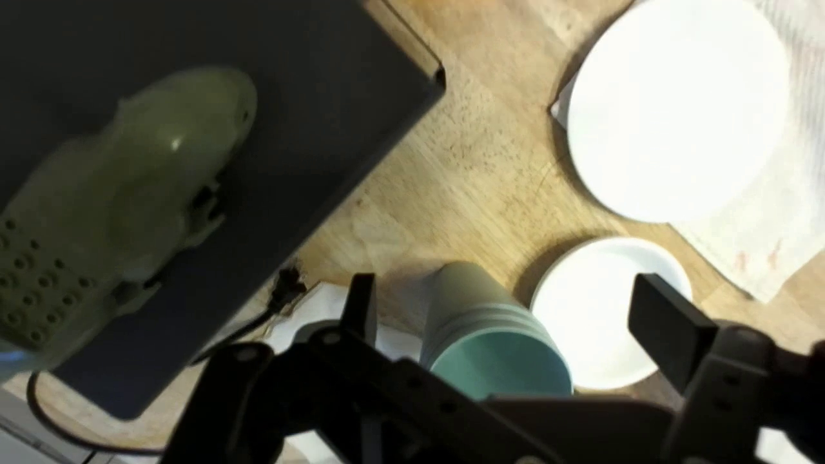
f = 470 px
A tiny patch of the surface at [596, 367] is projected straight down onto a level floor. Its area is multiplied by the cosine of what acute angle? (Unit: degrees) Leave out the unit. 23
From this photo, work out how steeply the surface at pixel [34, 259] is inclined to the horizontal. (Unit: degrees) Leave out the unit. 6
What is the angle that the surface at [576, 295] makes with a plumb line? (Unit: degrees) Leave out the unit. 80
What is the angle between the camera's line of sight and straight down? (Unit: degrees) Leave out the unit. 16
